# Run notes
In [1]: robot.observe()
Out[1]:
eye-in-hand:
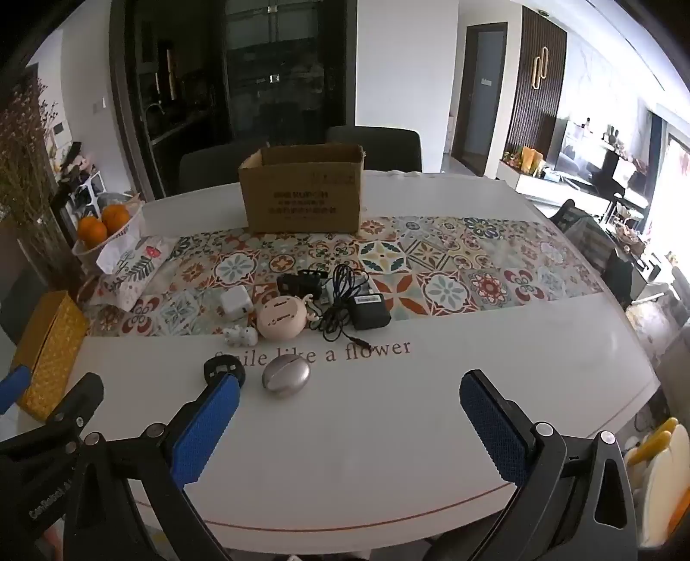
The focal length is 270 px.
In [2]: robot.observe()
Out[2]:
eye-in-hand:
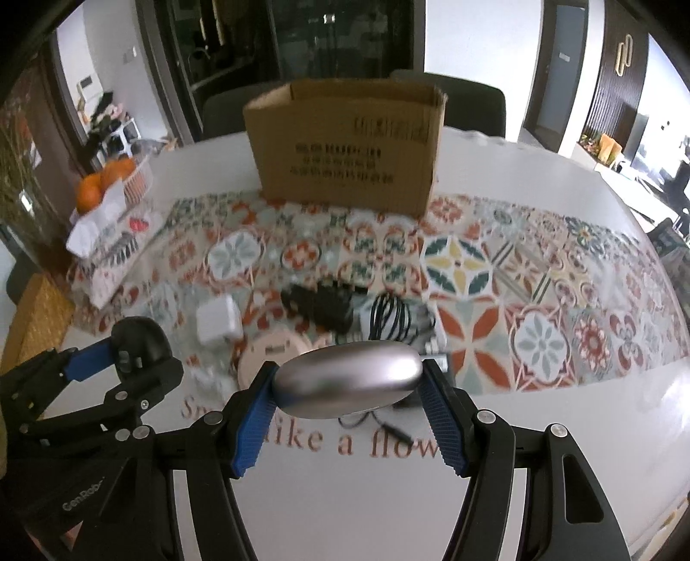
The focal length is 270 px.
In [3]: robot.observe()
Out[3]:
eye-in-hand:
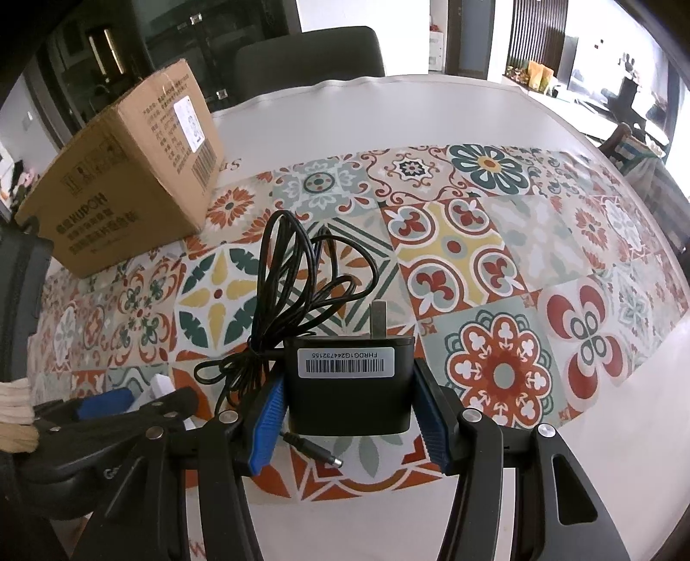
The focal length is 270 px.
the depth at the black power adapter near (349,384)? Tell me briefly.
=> Estimated at 3.9 inches.
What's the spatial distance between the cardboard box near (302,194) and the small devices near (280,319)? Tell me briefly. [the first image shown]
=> Roughly 9.9 inches in a straight line.
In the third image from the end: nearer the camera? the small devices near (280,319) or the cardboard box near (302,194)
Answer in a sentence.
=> The small devices are the nearer one.
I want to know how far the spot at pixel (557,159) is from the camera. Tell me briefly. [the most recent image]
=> 9.5 inches from the camera.
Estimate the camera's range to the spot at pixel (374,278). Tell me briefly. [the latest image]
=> Depth: 6.8 inches.
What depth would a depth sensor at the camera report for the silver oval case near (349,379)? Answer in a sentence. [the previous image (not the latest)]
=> It's roughly 3.7 inches from the lens.
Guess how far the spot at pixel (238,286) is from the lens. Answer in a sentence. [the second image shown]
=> The spot at pixel (238,286) sits about 11.4 inches away.
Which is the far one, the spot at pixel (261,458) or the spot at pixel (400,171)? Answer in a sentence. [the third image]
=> The spot at pixel (400,171) is further.
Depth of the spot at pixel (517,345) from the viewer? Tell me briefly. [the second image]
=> Around 9.1 inches.
